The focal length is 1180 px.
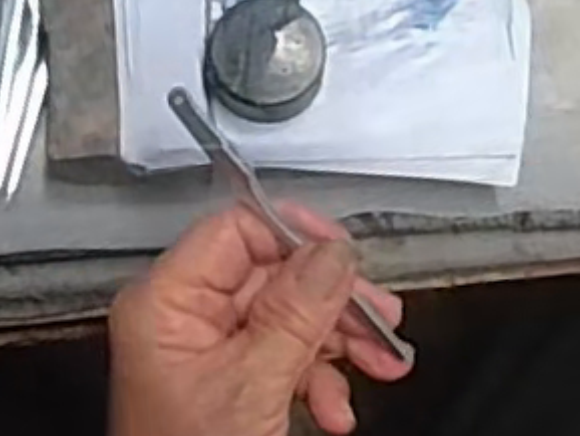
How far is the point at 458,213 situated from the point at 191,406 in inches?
5.99

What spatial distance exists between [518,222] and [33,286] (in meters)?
0.18

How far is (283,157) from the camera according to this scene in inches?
15.68

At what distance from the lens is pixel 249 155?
1.295ft

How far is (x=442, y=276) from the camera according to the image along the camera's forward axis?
450 millimetres

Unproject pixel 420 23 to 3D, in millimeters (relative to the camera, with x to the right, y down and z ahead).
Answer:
(45, -67, 408)

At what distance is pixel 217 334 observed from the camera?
0.34 m

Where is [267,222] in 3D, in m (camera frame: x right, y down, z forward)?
(-0.006, 0.001, 0.340)

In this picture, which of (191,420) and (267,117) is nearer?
(191,420)

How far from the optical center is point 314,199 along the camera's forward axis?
419 millimetres

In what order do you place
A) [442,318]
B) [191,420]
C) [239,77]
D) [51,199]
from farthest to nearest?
1. [442,318]
2. [51,199]
3. [239,77]
4. [191,420]

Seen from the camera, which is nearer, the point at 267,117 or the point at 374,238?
the point at 267,117

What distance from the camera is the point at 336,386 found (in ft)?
1.17

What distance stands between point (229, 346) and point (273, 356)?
0.041ft

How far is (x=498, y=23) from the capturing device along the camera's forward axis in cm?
40.5

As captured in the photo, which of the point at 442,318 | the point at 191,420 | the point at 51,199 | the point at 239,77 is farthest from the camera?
the point at 442,318

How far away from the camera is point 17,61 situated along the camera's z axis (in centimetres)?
43.9

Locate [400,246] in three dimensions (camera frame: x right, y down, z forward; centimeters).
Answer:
(4.1, 1.0, 43.7)

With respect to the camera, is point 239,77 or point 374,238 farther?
point 374,238

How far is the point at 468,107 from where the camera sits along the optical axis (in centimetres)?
40.6
